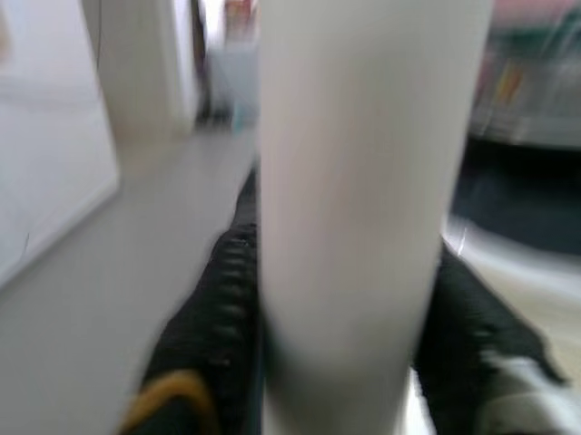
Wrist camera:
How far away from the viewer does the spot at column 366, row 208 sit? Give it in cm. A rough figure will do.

About 5 centimeters

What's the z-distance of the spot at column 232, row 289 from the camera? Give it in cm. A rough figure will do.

About 6 centimeters

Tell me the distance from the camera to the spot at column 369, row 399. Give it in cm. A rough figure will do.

About 7 centimeters

